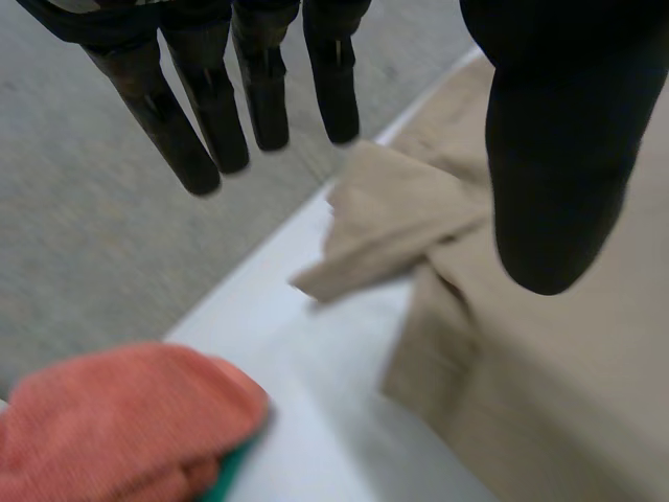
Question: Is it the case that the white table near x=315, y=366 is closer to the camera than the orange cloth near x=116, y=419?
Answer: No

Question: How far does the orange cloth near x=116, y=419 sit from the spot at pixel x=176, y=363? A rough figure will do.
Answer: 5 centimeters

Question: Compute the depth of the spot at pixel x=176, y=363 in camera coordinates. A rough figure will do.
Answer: 30 centimeters

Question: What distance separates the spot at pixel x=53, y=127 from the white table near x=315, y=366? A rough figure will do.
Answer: 45 centimeters

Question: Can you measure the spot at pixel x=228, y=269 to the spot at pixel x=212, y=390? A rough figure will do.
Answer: 35 centimeters

